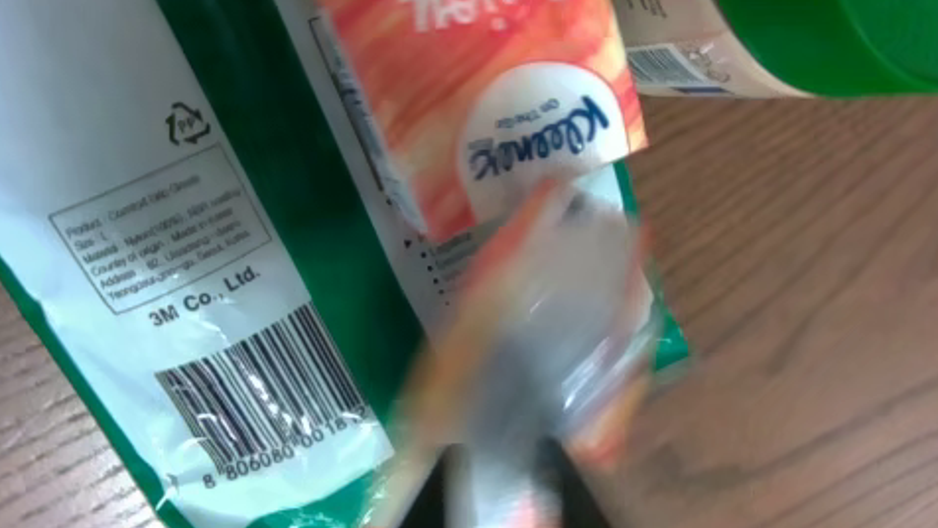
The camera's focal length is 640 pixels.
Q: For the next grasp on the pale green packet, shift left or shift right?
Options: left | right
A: left
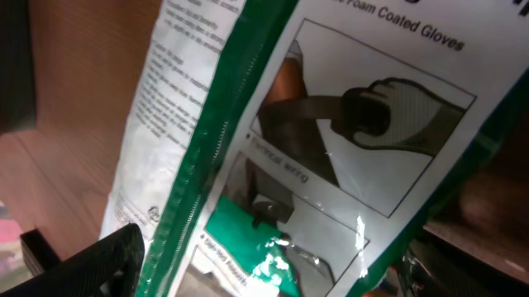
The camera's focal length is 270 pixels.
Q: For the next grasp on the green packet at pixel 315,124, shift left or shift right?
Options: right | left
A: right
